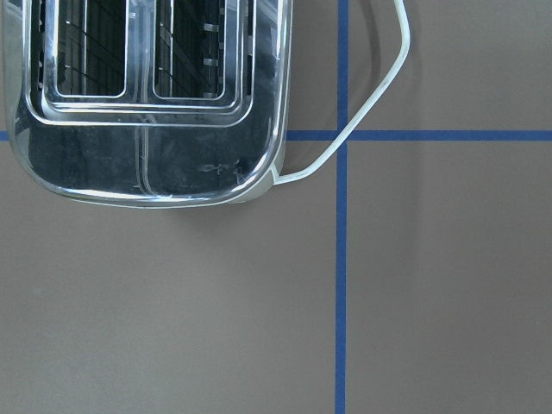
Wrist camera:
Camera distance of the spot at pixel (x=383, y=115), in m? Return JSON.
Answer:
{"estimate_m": 0.387}
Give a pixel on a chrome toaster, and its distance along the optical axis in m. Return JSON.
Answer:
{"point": [147, 96], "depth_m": 0.212}
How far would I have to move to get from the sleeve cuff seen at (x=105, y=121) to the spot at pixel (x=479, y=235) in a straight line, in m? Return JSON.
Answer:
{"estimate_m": null}
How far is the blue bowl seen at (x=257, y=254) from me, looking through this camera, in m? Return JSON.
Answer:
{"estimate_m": null}
